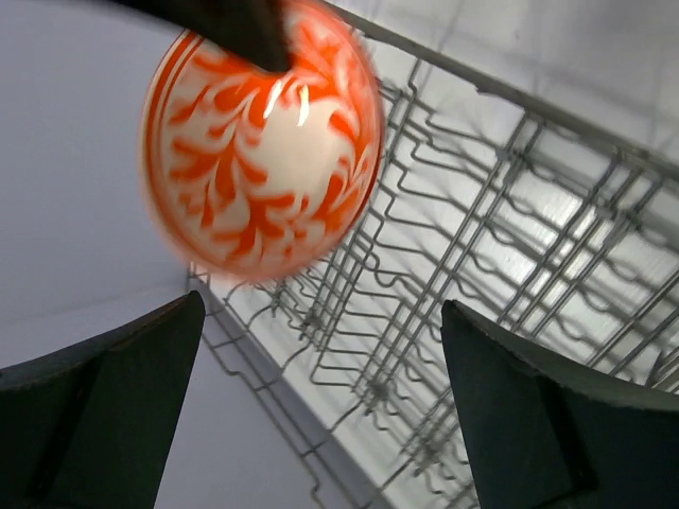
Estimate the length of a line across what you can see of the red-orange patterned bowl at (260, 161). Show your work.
True size ≈ 10.9 cm
Edge pixels: (143, 183), (381, 107)
Size in pixels = √((381 − 143)² + (183 − 107)²) = 250 px
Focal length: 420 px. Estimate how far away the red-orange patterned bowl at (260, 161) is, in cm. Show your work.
Depth = focal length × true size ÷ size in pixels = 420 × 10.9 ÷ 250 = 18.3 cm
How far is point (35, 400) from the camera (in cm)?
6.8
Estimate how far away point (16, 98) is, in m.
0.47
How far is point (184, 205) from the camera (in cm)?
18.8
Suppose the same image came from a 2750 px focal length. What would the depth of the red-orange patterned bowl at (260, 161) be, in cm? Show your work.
Depth = focal length × true size ÷ size in pixels = 2750 × 10.9 ÷ 250 = 119.9 cm
